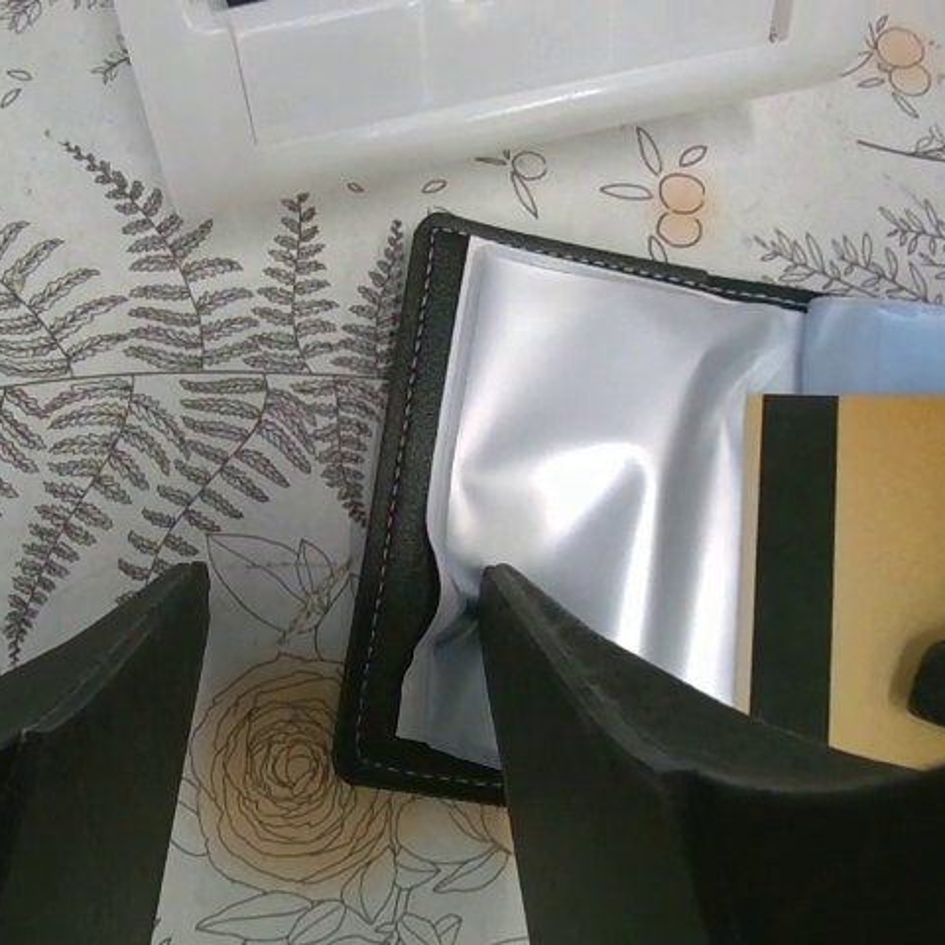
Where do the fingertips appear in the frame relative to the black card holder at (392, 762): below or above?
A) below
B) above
B
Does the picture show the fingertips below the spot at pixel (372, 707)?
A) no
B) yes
A
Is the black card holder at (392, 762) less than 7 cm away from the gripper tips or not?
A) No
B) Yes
B
